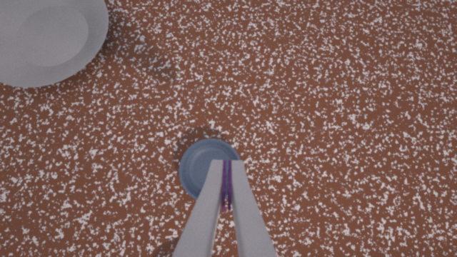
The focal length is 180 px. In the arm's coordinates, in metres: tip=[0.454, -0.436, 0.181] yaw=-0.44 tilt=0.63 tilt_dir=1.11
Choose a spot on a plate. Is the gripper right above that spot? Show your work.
Plate: pixel (48, 39)
Going straight down, the gripper lands at: (226, 168)
Offset right in the image ≈ -0.278 m
Offset up in the image ≈ 0.189 m
Image right, in the arm's axes = (cos(yaw), sin(yaw)) = (cos(-0.44), sin(-0.44)) = (0.905, -0.426)
Image up, in the arm's axes = (-sin(yaw), cos(yaw)) = (0.426, 0.905)
Move = offset right * image right + offset up * image up = -0.278 * (0.905, -0.426) + 0.189 * (0.426, 0.905) = (-0.171, 0.289) m
New position = tip + move = (0.454, -0.436) + (-0.171, 0.289) = (0.283, -0.147) m
Distance to move = sqrt((-0.171)^2 + 0.289^2) = 0.336 m
Lined up (within 0.02 m)? 0.336 >= 0.02, so no
